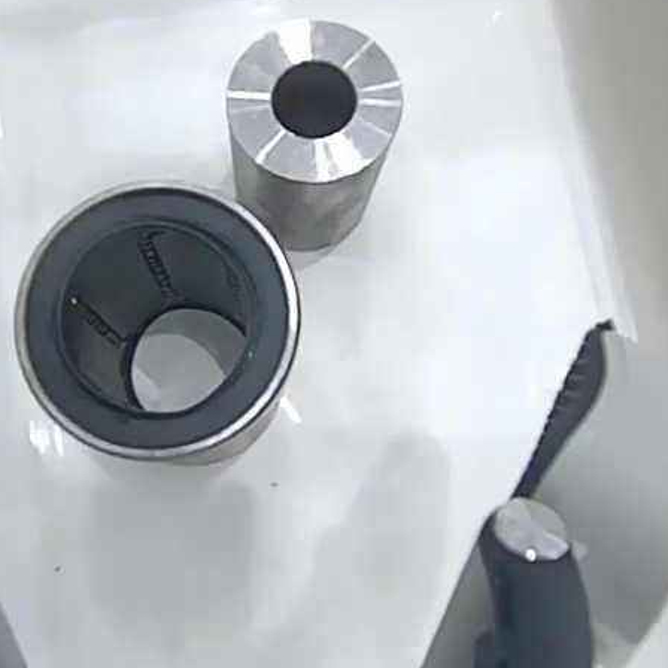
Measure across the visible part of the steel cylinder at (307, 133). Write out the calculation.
True span: about 3.7 cm
Endpoints: (223, 99), (384, 164)
Span in pixels = sqrt((384 - 223)^2 + (164 - 99)^2) = 174 px
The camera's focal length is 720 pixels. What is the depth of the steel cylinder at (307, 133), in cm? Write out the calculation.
Distance from the camera = focal length * true span / span in pixels = 720 * 3.7 / 174 = 15.3 cm
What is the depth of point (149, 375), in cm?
19.3
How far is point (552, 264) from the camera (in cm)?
19.6
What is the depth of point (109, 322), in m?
0.156
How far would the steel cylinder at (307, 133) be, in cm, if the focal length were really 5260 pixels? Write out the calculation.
Distance from the camera = focal length * true span / span in pixels = 5260 * 3.7 / 174 = 111.9 cm
